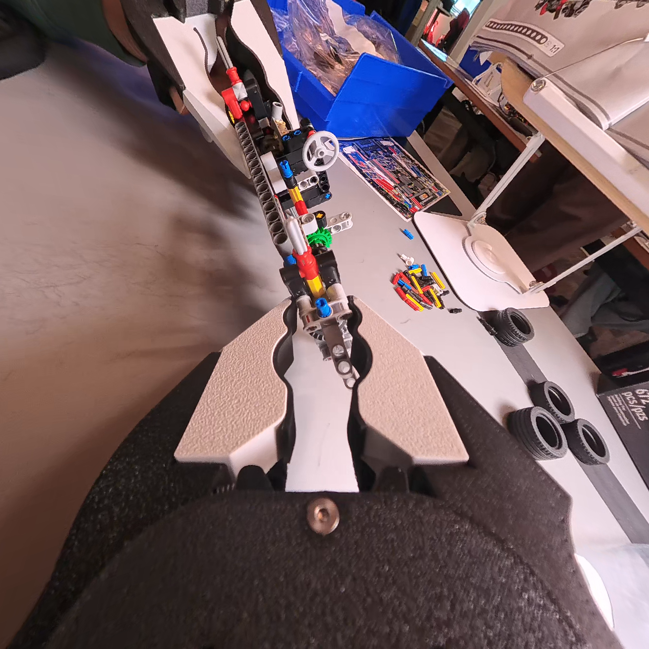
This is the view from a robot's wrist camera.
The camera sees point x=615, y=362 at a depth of 0.952 metres.
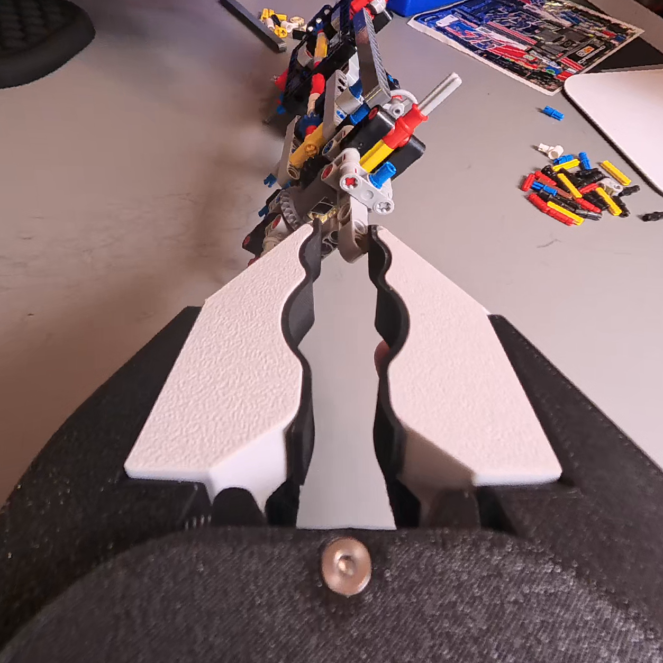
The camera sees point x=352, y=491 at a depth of 0.178 metres.
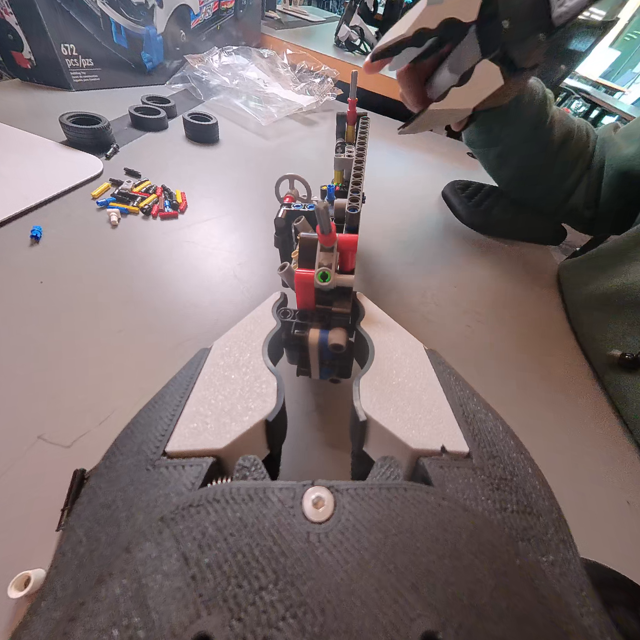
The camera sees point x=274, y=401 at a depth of 0.075 metres.
